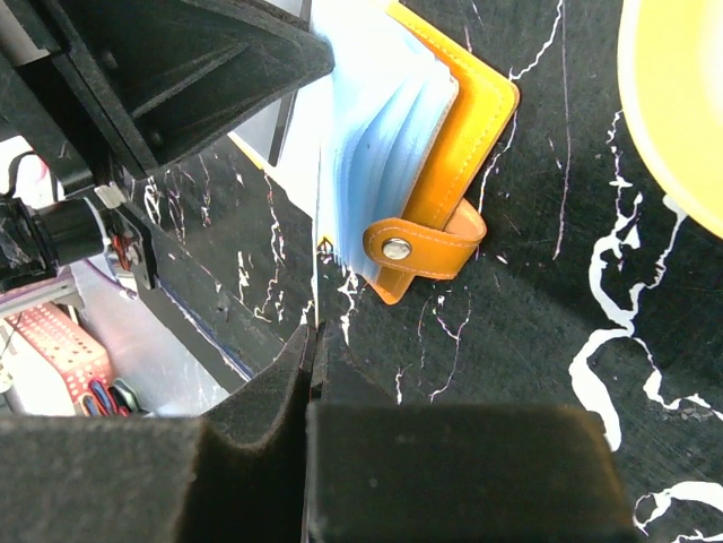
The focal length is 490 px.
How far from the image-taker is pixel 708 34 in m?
0.106

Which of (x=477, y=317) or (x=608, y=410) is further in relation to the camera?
(x=477, y=317)

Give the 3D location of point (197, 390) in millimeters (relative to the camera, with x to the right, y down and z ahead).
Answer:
(-170, 123, 498)

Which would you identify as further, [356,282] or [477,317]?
[356,282]

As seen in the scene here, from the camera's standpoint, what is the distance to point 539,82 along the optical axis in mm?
143

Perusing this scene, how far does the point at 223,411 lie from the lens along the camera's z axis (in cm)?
7.9

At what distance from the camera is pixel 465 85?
0.155 meters

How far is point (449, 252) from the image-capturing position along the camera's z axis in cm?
16.6

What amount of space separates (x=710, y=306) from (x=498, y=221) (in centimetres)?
6.4

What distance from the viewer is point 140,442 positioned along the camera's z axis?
31 mm

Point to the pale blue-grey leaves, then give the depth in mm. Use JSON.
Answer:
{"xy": [371, 158], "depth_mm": 166}

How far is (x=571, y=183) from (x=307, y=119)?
0.363 feet

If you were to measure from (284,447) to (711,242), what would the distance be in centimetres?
12.1

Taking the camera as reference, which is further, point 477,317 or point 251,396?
point 477,317

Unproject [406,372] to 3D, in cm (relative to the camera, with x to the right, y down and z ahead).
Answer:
(2.1, 4.9, 23.6)

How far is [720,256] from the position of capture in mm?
127

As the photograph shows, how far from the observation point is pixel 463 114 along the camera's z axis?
0.159 metres
